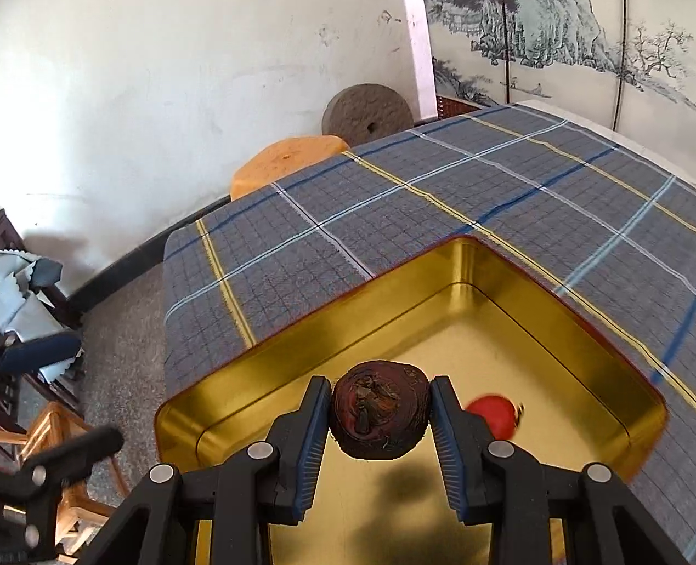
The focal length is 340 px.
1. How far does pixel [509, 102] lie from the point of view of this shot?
113.7 centimeters from the camera.
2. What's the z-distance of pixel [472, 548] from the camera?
Roughly 12.5 centimeters from the viewpoint.
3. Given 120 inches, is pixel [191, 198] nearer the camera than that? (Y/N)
Y
